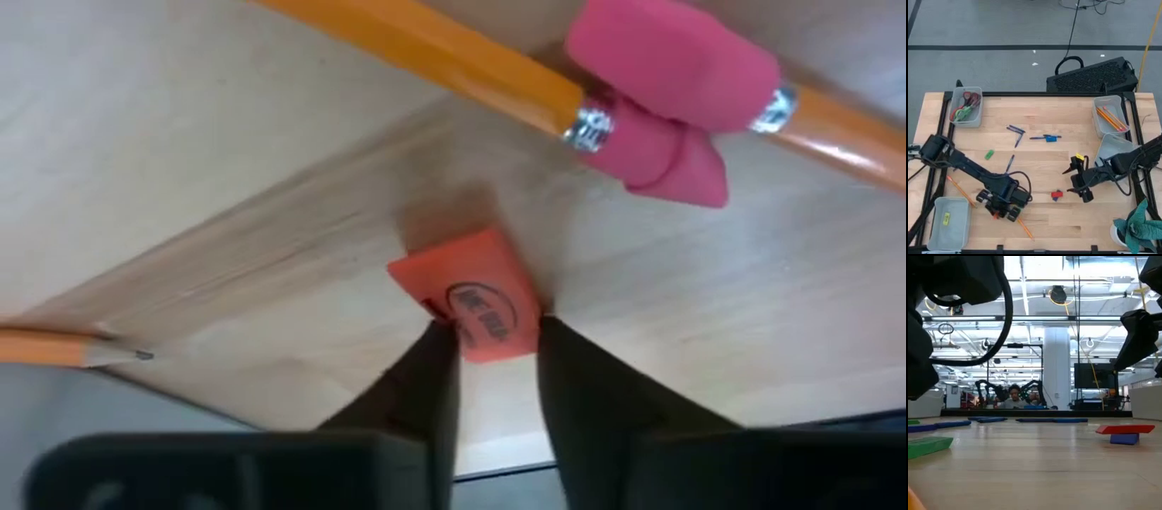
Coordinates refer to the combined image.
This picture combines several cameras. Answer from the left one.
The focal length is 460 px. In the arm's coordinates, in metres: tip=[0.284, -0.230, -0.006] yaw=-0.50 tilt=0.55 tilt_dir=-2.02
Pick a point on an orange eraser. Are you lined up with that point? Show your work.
Orange eraser: at (468, 296)
Where the gripper would land: (498, 337)
Error right in the picture ~ -0.008 m
Error up in the picture ~ 0.022 m
Picture right, in the arm's axes = (cos(yaw), sin(yaw)) = (cos(-0.50), sin(-0.50)) = (0.878, -0.479)
Picture up, in the arm's axes = (-sin(yaw), cos(yaw)) = (0.479, 0.878)
Move = error right * picture right + error up * picture up = -0.008 * (0.878, -0.479) + 0.022 * (0.479, 0.878) = (0.004, 0.023) m
New position = tip + move = (0.284, -0.230) + (0.004, 0.023) = (0.288, -0.207) m
Distance to move = sqrt(0.004**2 + 0.023**2) = 0.023 m
Lined up (within 0.02 m)? 0.023 >= 0.02, so no
